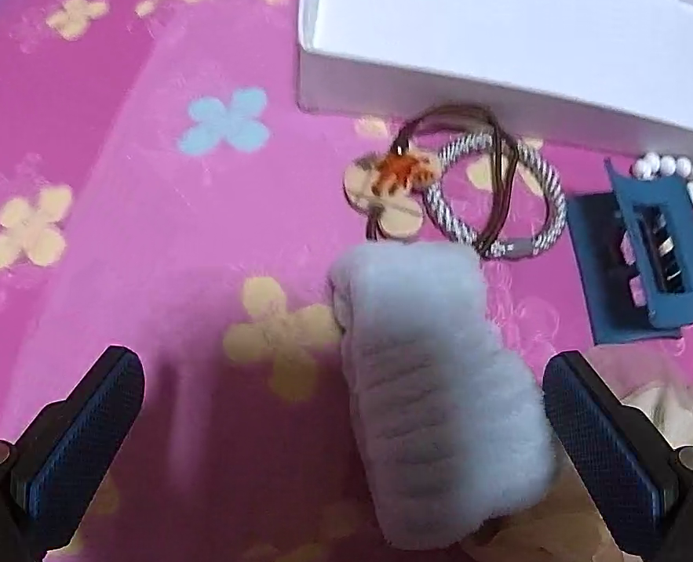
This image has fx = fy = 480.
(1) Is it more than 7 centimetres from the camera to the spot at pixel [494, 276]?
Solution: Yes.
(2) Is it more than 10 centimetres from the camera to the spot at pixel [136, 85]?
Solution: Yes.
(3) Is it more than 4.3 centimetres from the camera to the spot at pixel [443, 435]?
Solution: Yes.
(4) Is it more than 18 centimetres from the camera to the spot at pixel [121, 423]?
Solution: No.
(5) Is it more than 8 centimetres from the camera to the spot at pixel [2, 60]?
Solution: Yes.
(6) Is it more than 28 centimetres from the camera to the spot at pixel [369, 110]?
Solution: No.
